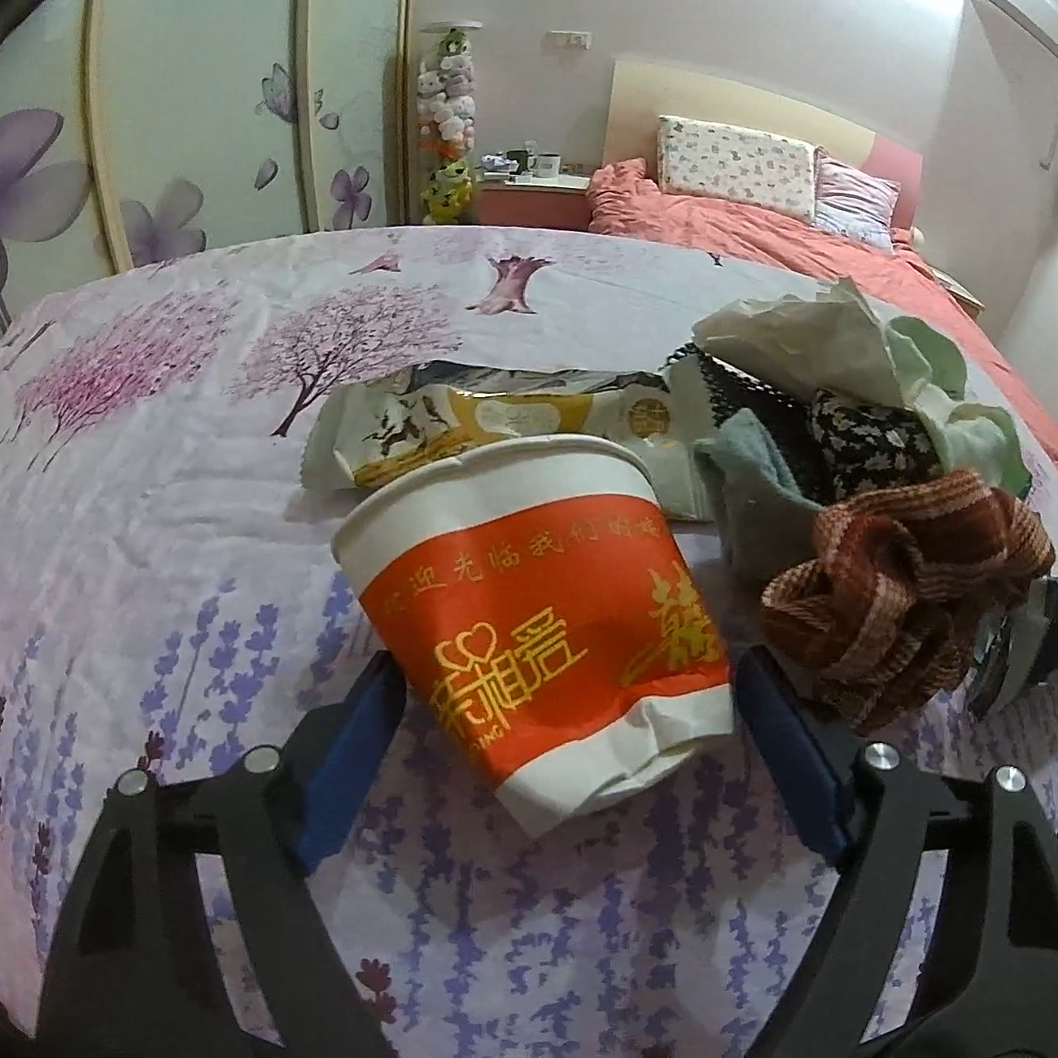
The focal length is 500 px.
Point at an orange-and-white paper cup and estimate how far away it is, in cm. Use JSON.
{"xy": [544, 619], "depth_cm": 9.5}
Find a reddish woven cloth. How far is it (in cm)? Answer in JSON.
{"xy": [902, 603], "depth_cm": 8.5}
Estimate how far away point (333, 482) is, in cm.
15.7
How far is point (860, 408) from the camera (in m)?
0.17
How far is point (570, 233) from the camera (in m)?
0.37
